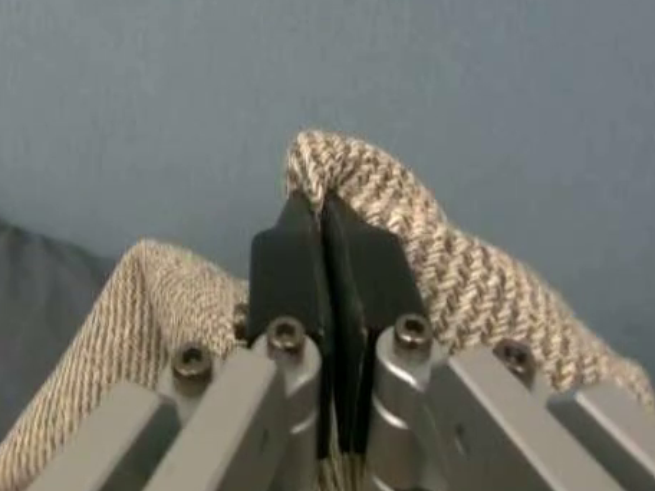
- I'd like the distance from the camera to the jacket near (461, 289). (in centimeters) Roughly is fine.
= 14
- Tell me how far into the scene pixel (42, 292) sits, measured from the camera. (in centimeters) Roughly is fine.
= 36
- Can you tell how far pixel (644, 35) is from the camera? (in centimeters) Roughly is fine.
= 38
